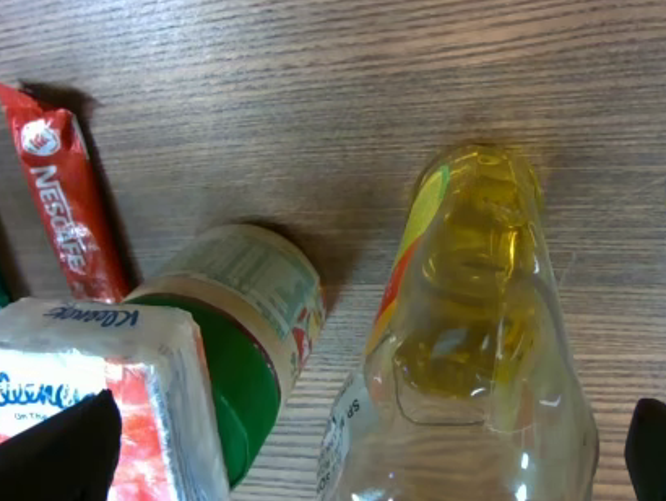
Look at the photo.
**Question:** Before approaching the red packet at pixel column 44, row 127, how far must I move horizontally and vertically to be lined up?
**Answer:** 0.131 metres left, 0.022 metres up

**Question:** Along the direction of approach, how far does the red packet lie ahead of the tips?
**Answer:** 0.132 metres

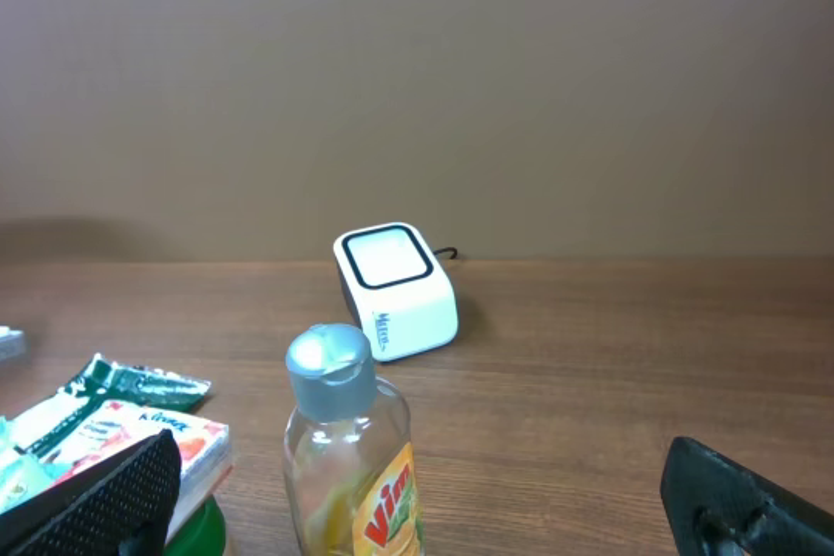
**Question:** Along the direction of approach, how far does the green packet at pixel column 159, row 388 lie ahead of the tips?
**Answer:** 0.279 metres

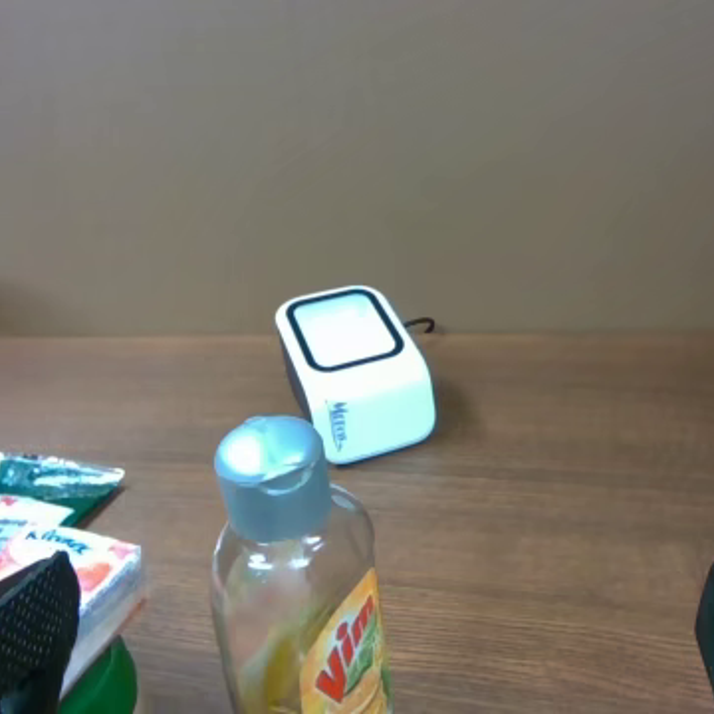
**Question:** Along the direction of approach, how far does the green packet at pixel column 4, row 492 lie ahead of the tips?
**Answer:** 0.285 metres

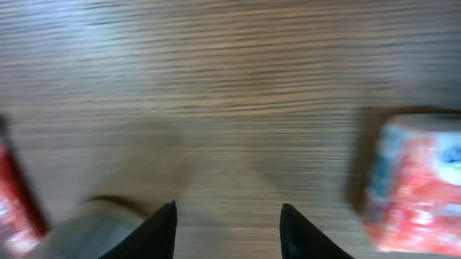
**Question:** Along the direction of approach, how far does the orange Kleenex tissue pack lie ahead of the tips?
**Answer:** 0.015 metres

